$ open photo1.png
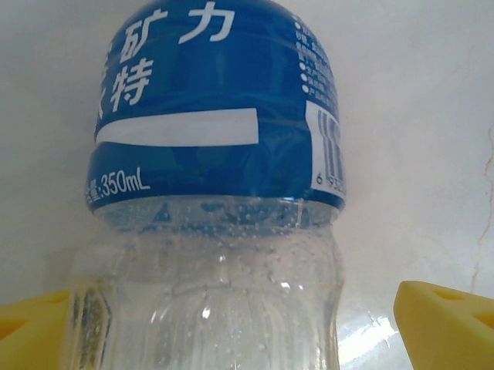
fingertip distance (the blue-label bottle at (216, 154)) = 5.7cm
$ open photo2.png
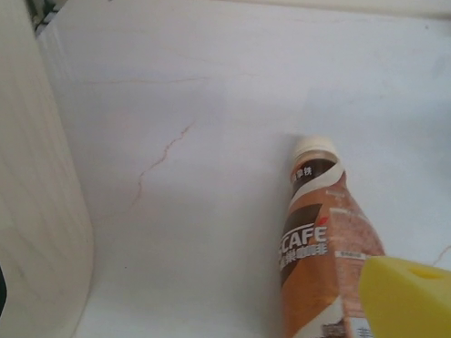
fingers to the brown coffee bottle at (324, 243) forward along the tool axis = 8.0cm
